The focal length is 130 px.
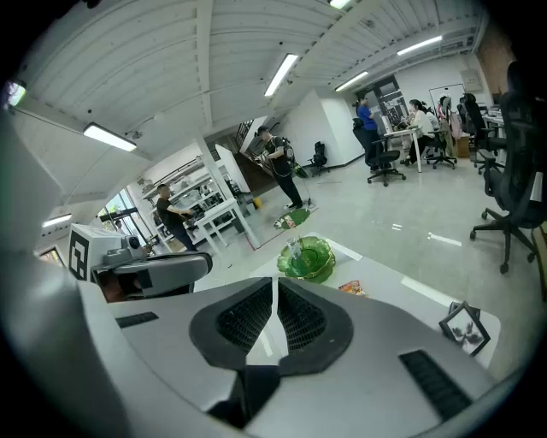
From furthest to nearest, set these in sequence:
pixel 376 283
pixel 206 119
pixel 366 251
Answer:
pixel 206 119 → pixel 366 251 → pixel 376 283

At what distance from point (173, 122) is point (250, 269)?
3378mm

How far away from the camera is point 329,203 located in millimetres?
2092

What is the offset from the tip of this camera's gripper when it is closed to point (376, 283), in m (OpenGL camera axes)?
(0.372, -0.199, -0.262)

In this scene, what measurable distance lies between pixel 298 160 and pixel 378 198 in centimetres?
441.6

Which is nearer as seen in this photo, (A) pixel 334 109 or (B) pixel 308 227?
(B) pixel 308 227

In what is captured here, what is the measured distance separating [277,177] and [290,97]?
10.748 ft

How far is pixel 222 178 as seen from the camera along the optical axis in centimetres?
334.3

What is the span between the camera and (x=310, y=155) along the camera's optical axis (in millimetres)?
4717

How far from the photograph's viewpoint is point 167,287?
3.64 inches

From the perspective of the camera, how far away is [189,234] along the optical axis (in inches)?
120.05

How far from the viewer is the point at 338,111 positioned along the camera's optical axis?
3.457 metres

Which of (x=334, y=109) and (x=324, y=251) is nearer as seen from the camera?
(x=324, y=251)

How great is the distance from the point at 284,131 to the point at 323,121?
2.071m

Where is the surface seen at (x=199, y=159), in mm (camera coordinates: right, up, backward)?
(-1829, 1311, -2697)

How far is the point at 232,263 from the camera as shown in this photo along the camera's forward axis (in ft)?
5.644

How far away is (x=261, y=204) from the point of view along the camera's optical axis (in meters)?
3.883

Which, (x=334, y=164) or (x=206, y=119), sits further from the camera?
(x=334, y=164)

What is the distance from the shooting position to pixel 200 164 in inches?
113.01

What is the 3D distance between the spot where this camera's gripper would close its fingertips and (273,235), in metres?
1.869

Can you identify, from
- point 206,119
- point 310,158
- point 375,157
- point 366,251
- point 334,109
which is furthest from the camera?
point 310,158

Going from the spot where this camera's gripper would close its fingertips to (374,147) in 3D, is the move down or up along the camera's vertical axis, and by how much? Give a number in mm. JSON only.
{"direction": "up", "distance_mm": 1213}

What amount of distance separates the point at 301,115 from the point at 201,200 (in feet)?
14.536

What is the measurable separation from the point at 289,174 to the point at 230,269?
5.784ft

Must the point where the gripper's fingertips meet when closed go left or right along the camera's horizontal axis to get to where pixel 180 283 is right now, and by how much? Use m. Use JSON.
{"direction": "left", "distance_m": 0.086}

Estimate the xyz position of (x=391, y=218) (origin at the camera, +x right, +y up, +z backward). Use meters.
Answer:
(1.231, -0.044, -1.108)

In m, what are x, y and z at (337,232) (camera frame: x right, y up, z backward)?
(0.691, -0.202, -1.381)
